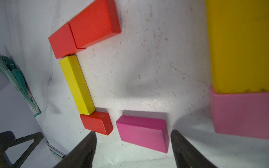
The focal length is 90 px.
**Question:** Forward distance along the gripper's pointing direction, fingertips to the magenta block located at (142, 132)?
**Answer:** Looks like 9mm.

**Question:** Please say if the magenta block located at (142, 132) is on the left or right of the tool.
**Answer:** Right, no doubt.

